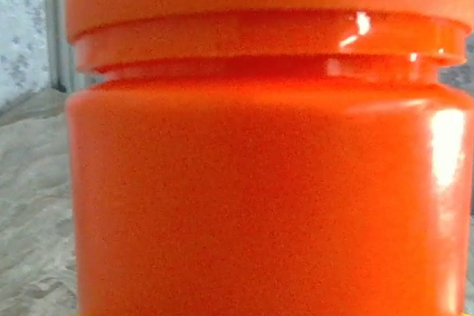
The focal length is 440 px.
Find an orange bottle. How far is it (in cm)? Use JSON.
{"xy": [273, 143], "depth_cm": 4.7}
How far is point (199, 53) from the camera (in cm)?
5.0
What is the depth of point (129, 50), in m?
0.053
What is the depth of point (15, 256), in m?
0.418
